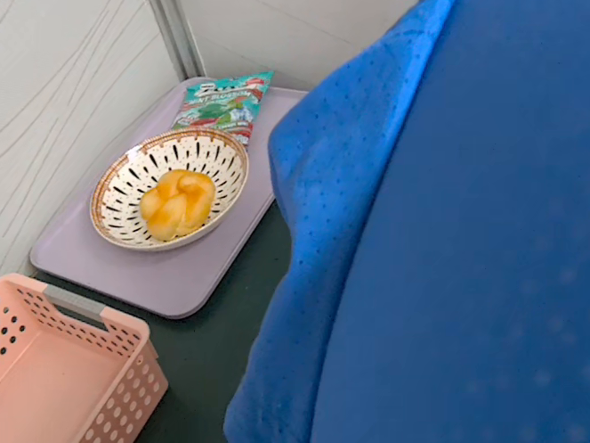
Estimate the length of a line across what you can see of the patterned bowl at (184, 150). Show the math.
Physical size ≈ 19.1 cm
Edge pixels: (115, 243), (223, 134)
Apparent size = √((223 − 115)² + (243 − 134)²) = 153 px
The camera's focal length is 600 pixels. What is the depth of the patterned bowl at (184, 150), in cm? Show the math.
Distance from the camera = focal length × physical size / apparent size = 600 × 19.1 / 153 = 74.9 cm
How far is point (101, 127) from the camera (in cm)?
81.6
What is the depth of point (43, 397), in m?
0.61
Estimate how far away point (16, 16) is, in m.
0.67
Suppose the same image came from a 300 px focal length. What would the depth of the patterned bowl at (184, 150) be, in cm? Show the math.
Distance from the camera = focal length × physical size / apparent size = 300 × 19.1 / 153 = 37.5 cm
